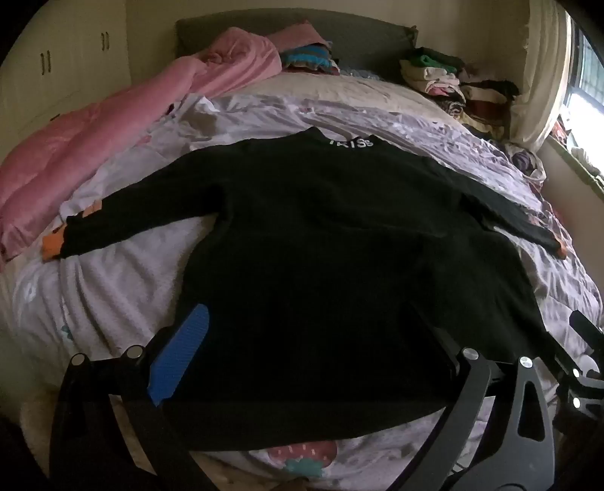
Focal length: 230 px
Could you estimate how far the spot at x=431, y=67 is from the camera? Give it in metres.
1.154
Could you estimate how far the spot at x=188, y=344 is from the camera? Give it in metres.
0.085
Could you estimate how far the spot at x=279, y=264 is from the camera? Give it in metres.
0.212
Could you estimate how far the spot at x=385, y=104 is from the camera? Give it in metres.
0.840
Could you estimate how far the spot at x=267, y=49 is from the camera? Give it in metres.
1.105
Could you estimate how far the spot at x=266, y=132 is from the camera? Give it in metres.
0.419
